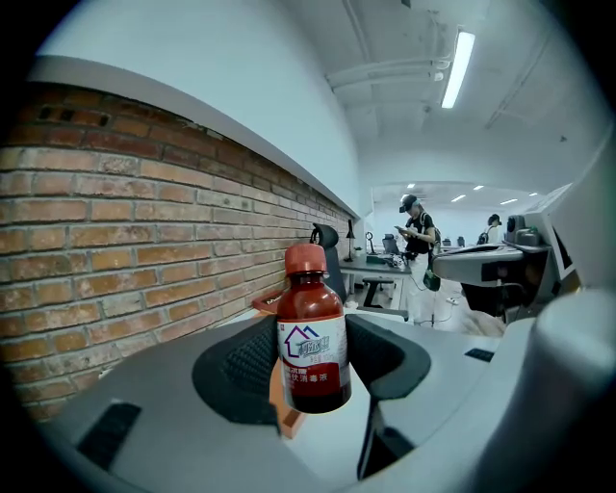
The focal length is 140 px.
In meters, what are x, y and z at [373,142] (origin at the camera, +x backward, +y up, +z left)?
(-2.335, 2.013, -1.259)

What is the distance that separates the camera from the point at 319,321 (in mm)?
76

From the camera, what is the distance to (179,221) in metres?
0.335

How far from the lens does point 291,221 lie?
0.844m

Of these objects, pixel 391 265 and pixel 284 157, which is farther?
pixel 391 265

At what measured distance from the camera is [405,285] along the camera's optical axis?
1207 mm

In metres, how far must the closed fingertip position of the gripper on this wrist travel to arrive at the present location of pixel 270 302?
0.530

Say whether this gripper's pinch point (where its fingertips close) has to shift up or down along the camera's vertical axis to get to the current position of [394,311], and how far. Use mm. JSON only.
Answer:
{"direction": "down", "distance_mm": 240}

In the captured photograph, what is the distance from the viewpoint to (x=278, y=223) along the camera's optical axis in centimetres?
74.7

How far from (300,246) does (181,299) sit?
1.553 feet

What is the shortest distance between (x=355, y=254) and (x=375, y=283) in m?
0.979

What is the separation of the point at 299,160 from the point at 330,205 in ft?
2.754

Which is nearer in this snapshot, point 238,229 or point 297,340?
point 297,340

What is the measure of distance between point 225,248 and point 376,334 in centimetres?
53.7

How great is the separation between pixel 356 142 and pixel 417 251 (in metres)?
2.363

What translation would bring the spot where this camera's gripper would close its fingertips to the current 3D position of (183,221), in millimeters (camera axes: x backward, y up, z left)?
(-235, 123, 374)

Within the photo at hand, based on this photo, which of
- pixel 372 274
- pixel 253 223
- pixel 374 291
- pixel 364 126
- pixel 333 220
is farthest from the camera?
pixel 364 126

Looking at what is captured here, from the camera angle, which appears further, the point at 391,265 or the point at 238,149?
the point at 391,265

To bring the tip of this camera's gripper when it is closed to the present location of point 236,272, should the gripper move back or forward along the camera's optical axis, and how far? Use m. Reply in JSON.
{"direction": "forward", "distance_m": 0.413}

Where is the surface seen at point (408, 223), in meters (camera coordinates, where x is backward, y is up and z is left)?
(-1.486, 0.253, -1.153)

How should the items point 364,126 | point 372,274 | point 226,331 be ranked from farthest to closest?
point 364,126 > point 372,274 > point 226,331

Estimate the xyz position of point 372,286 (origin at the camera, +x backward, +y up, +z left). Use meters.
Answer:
(-1.076, -0.323, -0.498)

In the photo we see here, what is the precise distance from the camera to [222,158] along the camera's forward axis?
0.436 m

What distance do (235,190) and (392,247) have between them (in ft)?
13.437

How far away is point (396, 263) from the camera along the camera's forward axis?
131.7 centimetres

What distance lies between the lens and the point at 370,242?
273.4 centimetres

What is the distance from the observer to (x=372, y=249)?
2699mm
